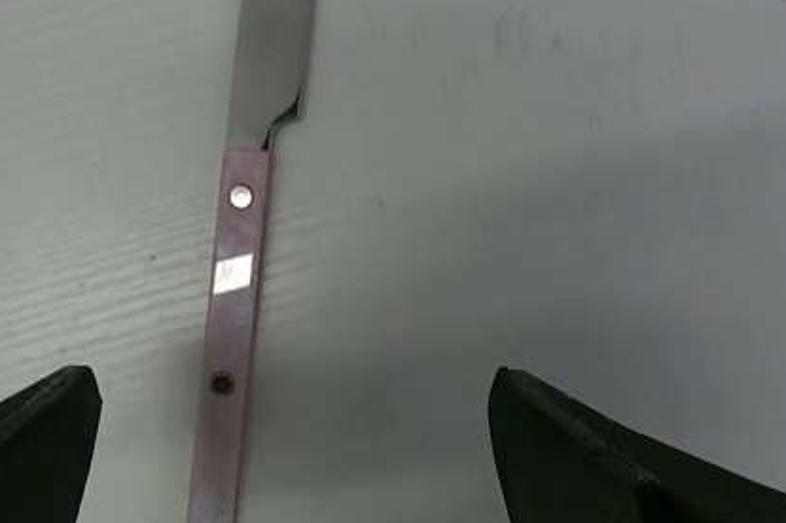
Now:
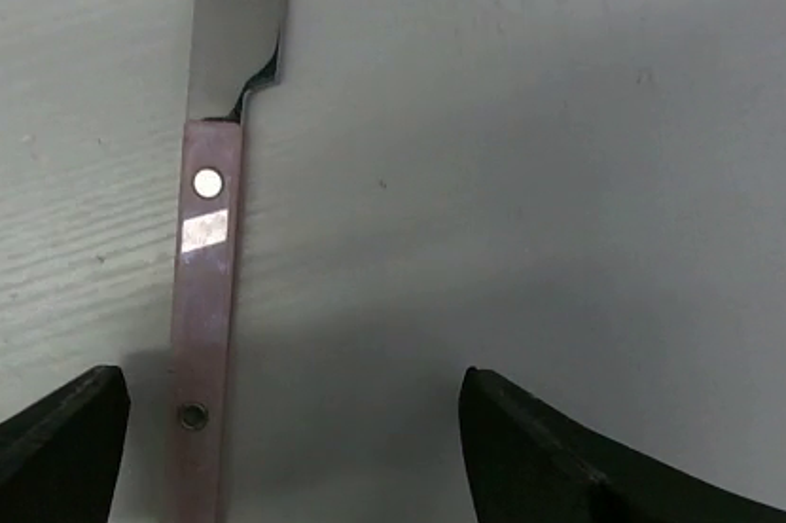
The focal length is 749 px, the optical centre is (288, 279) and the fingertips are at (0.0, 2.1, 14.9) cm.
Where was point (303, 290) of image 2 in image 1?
[319, 288]
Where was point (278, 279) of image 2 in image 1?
[297, 277]
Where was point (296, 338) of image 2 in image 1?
[310, 326]
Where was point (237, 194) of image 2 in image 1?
[264, 206]
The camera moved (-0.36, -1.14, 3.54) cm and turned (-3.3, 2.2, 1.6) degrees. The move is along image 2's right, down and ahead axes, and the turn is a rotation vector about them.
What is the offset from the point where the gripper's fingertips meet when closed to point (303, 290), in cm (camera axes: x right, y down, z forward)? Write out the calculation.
In image 1: (319, 288)
Lens distortion: small
Corrected for the turn = (319, 288) rotated by (3.3, -2.2, -1.6) degrees = (290, 244)
Disparity in y = 244 - 290 = -46 px
Pixels from centre = 244 - 279 = -35 px
Depth = (focal length * move down - pixels from centre * move ahead) / disparity = (749 * (-1.14) - (-35) * 3.54) / (-46) = (-853.86 - (-123.9)) / (-46) = -729.96 / (-46) = 15.9 cm
Right of the camera = (x - centre x) * depth / focal length = (303 - 288) * 15.9 / 749 = 0.3 cm
Down from the camera = (y - centre y) * depth / focal length = (290 - 279) * 15.9 / 749 = 0.2 cm
Offset = (right, down, depth) - fingertips = (0.3, 0.2, 15.9) - (0.0, 2.1, 14.9) = (0.3, -1.9, 1.0) cm
Is that point where the fingertips would close? no
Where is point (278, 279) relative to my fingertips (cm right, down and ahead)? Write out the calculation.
In image 1: (297, 277)
Lens distortion: small
Corrected for the turn = (297, 277) rotated by (3.3, -2.2, -1.6) degrees = (268, 234)
Disparity in y = 234 - 279 = -45 px
Pixels from centre = 234 - 279 = -45 px
Depth = (focal length * move down - pixels from centre * move ahead) / disparity = (749 * (-1.14) - (-45) * 3.54) / (-45) = (-853.86 - (-159.3)) / (-45) = -694.56 / (-45) = 15.4 cm
Right of the camera = (x - centre x) * depth / focal length = (278 - 288) * 15.4 / 749 = -0.2 cm
Down from the camera = (y - centre y) * depth / focal length = (279 - 279) * 15.4 / 749 = 0.0 cm
Offset = (right, down, depth) - fingertips = (-0.2, 0.0, 15.4) - (0.0, 2.1, 14.9) = (-0.2, -2.1, 0.5) cm
Is that point where the fingertips would close? no
